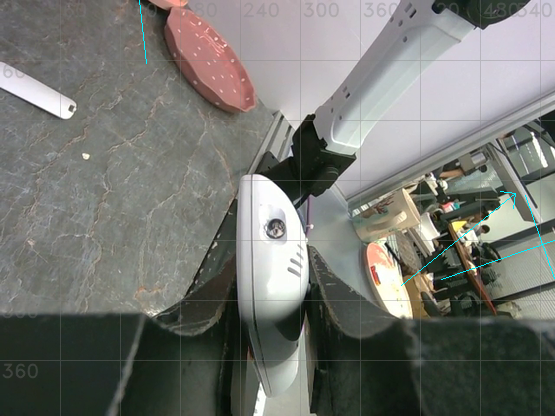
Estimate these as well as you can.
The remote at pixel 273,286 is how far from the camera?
8.4 centimetres
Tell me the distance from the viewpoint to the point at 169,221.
35.0 centimetres
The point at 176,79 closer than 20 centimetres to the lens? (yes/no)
no
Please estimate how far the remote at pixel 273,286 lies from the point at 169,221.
29.0 centimetres
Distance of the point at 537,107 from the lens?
68.6 centimetres
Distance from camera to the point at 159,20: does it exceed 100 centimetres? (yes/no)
no
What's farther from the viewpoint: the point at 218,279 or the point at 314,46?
the point at 314,46
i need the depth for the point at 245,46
71.2 centimetres
